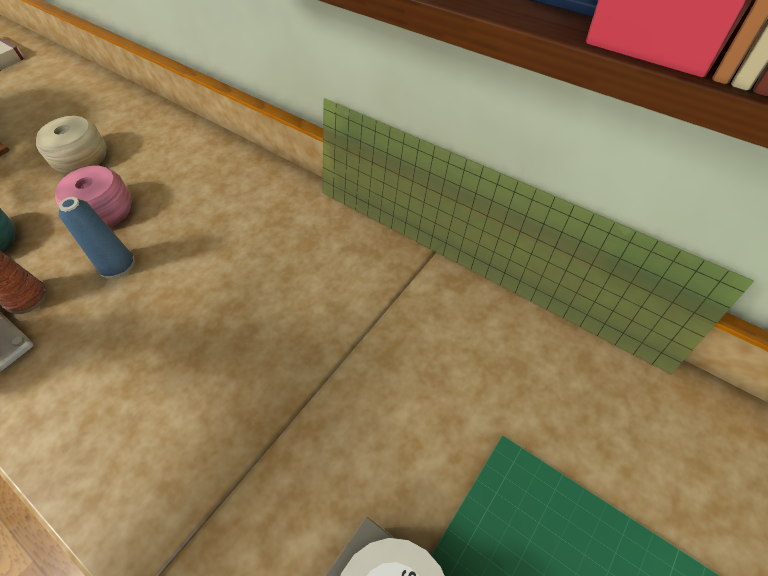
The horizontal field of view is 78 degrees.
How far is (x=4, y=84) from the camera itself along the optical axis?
1.076 metres

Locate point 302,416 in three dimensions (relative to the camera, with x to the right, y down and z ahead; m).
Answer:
(-0.104, 0.163, 0.605)

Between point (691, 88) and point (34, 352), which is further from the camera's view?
point (34, 352)

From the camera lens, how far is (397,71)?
24.35 inches

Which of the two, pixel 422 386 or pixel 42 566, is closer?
pixel 422 386

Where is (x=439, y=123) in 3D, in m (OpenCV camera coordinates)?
(0.074, -0.220, 0.636)

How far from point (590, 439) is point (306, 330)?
39.4cm

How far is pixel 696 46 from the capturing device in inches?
9.27

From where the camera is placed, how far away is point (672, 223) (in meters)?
0.530

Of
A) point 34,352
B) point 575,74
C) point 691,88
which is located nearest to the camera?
point 691,88

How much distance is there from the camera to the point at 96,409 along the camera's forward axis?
61.9 centimetres

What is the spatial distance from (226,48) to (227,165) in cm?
19.7

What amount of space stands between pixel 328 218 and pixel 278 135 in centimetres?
18.9

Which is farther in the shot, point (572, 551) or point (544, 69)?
point (572, 551)

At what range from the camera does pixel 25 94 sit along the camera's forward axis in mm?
1049

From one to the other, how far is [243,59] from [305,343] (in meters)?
0.496

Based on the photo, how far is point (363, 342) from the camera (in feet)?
2.179

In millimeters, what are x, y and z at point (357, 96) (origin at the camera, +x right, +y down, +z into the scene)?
(-39, -280, 695)

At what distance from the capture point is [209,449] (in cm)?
58.4

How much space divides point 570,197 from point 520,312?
0.586 feet

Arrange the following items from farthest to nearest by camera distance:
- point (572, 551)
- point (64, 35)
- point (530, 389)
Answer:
1. point (64, 35)
2. point (530, 389)
3. point (572, 551)

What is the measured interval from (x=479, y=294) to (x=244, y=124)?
1.802 ft

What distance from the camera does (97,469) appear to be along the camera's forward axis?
22.61 inches
